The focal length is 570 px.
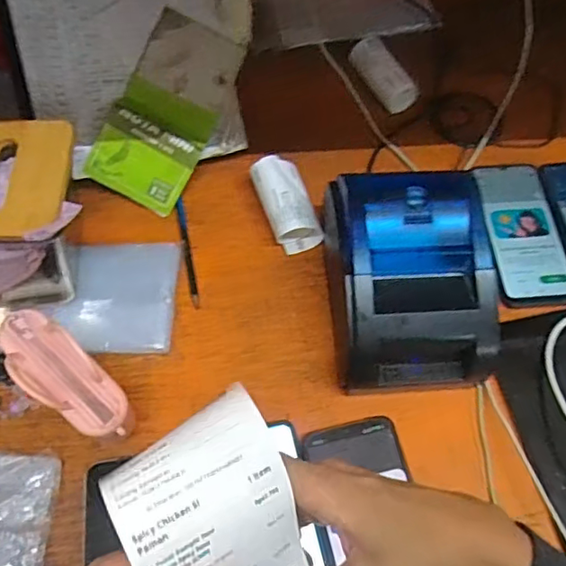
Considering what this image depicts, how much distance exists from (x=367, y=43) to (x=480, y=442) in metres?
0.45

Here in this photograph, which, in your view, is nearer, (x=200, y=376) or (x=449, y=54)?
(x=200, y=376)

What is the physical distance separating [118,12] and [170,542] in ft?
1.68

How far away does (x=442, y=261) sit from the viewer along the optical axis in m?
0.47

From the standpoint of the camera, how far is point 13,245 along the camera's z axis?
0.45 metres

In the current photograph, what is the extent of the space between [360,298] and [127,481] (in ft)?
0.81

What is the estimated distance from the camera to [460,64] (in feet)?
2.39

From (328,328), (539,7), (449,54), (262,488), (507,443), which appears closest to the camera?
(262,488)

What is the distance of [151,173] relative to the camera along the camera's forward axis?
55.7 cm

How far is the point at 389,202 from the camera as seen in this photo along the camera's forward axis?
1.531ft

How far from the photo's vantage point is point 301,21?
0.69 meters

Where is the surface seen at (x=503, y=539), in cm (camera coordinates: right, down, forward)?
(11.1, 12.9, 28.5)

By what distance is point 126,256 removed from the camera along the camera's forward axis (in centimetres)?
54.3

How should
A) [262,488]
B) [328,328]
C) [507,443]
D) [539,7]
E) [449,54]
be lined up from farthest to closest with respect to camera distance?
1. [449,54]
2. [539,7]
3. [328,328]
4. [507,443]
5. [262,488]

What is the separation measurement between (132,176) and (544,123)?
481 mm

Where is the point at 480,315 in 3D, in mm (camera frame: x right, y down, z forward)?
(158, 26, 454)

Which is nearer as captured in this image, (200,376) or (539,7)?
(200,376)

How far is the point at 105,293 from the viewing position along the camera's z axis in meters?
0.52

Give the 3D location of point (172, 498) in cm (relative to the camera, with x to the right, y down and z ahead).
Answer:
(-4.9, 9.5, 25.3)

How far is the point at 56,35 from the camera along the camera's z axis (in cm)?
54.1

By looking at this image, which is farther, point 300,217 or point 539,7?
point 539,7

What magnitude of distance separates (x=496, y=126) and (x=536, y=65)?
0.12 meters

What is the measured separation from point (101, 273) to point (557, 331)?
1.391 feet
